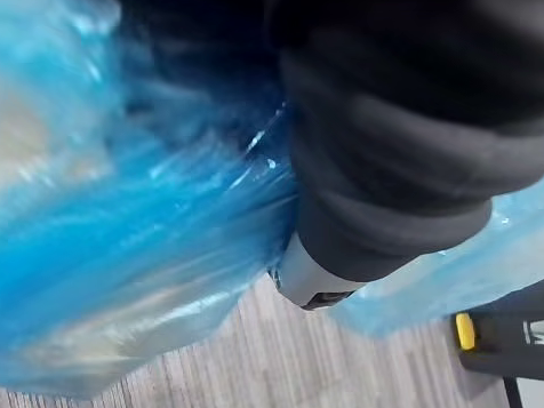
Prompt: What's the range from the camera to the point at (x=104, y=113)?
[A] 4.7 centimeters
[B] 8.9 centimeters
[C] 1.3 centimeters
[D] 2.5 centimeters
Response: B

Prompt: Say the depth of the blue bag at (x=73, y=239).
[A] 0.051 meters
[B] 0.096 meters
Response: B

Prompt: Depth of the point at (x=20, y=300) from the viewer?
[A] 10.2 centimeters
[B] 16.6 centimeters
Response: A

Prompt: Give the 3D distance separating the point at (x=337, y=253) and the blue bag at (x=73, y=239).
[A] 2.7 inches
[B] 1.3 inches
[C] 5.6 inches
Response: A

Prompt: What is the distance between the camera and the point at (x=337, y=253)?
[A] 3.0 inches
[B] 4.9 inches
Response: A

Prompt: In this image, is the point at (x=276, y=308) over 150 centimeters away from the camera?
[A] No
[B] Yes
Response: A

